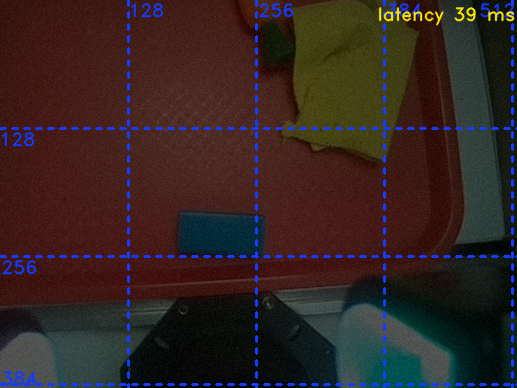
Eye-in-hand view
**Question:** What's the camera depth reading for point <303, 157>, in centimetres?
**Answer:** That's 30 centimeters.

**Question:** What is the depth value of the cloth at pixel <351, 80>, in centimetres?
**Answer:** 29 centimeters or so.

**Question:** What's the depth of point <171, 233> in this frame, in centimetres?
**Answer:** Close to 28 centimeters.

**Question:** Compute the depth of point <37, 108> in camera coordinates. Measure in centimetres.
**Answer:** Roughly 27 centimeters.

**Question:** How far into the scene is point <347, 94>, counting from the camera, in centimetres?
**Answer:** 29 centimeters from the camera.

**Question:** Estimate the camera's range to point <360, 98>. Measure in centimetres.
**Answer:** Point <360, 98> sits about 29 centimeters away.

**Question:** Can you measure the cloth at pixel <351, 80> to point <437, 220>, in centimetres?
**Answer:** About 12 centimeters apart.

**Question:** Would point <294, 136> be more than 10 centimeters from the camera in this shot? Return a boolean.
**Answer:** True

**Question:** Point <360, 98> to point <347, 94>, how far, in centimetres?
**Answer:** It comes to 1 centimeter.

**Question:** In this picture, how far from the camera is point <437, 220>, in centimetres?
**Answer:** It's about 30 centimeters away.

